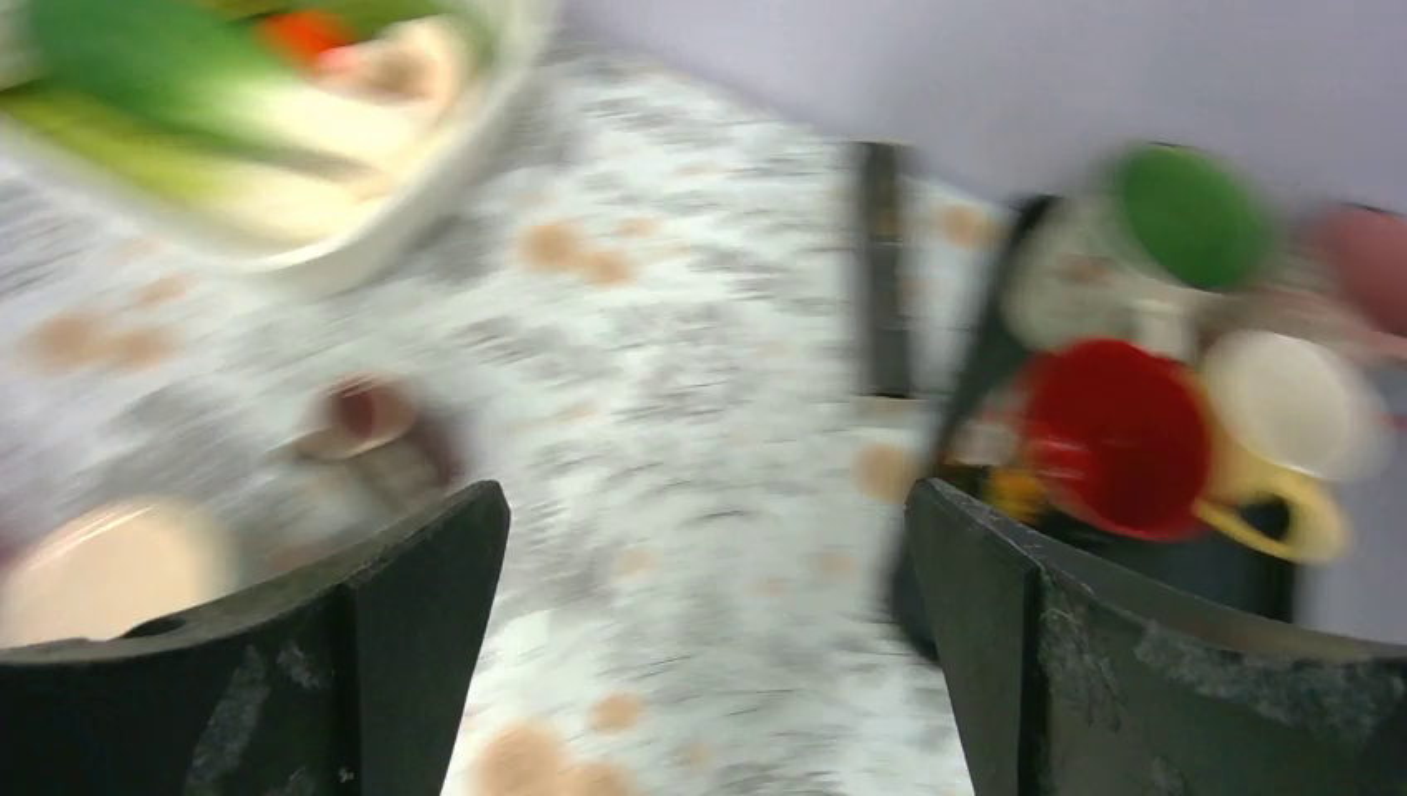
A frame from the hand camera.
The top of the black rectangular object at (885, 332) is 0.049 metres above the counter.
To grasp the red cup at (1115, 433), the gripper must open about 0.088 metres.
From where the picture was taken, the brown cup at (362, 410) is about 0.337 metres away.
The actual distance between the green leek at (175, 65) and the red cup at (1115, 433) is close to 0.550 metres.
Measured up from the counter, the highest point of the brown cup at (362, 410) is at 0.087 metres.
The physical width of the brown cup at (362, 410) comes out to 0.036 metres.
